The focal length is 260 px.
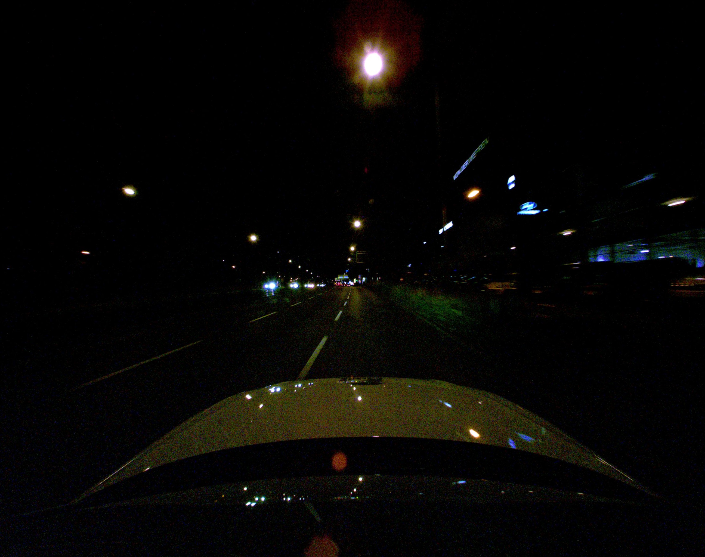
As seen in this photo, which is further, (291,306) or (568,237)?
(568,237)

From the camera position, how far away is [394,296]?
19783mm

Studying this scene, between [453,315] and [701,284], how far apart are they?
6133 mm

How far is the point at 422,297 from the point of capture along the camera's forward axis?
498 inches

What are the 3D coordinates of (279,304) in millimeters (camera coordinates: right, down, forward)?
(-4947, 1710, 16679)

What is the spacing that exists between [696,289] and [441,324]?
256 inches

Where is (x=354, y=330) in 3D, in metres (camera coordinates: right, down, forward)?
(-0.09, 1.57, 7.84)

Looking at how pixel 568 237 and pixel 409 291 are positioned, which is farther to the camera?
pixel 568 237

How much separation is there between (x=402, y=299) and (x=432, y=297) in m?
6.25

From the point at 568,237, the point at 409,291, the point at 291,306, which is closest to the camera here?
the point at 291,306

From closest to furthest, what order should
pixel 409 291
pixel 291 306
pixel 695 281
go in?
pixel 695 281
pixel 291 306
pixel 409 291

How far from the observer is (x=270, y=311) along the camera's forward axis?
1325 centimetres

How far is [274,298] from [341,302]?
21.9ft

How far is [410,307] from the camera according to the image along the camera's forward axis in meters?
13.0

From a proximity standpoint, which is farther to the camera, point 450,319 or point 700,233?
point 700,233

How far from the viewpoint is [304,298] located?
21215 millimetres

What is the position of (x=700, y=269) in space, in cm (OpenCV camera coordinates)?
(1005, -21, 773)

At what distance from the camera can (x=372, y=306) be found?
601 inches

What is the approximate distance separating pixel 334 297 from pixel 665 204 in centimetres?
2117

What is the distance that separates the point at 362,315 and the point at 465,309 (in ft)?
14.3

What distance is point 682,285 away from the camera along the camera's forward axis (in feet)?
23.3

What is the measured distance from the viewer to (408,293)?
1787 centimetres

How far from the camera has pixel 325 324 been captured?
9.01 meters
